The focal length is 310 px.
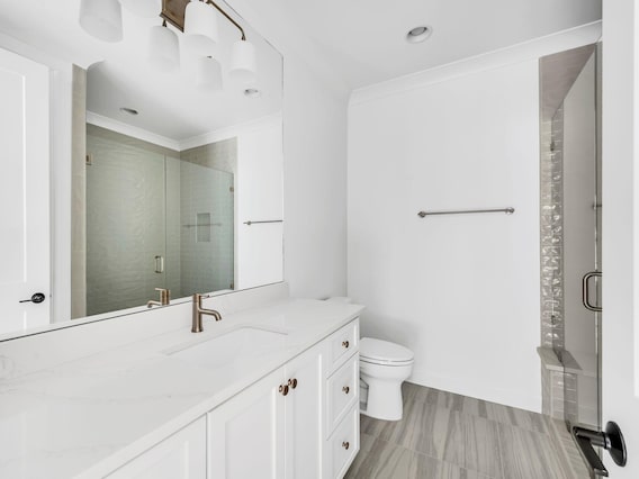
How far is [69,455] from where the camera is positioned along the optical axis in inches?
19.5

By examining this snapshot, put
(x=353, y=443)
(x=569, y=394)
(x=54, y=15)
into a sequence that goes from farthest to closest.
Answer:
(x=569, y=394) > (x=353, y=443) > (x=54, y=15)

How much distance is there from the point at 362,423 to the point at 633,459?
1.74 metres

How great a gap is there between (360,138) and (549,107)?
4.33ft

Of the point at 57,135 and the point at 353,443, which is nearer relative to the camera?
the point at 57,135

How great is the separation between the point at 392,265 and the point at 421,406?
3.42 ft

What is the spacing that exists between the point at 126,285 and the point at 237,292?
0.56 metres

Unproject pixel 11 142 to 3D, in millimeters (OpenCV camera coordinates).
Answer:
(-842, -266, 806)

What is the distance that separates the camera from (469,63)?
2305mm

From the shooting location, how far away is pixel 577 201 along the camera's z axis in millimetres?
1872

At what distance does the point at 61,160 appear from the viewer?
0.91 meters

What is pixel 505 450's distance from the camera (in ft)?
5.78

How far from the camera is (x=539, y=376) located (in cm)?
213

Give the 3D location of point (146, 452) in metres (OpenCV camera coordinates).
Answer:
(-0.33, 0.40, 0.57)

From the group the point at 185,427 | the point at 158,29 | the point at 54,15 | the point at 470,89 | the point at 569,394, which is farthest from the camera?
the point at 470,89

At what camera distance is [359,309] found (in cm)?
161

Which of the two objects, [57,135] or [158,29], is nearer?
[57,135]

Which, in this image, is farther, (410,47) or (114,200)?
(410,47)

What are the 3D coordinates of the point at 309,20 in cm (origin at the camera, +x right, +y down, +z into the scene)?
(-6, -134, 189)

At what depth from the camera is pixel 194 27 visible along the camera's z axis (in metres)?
1.19

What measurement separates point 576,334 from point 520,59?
182 centimetres

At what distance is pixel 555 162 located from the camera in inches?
82.5

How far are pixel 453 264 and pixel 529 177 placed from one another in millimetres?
770
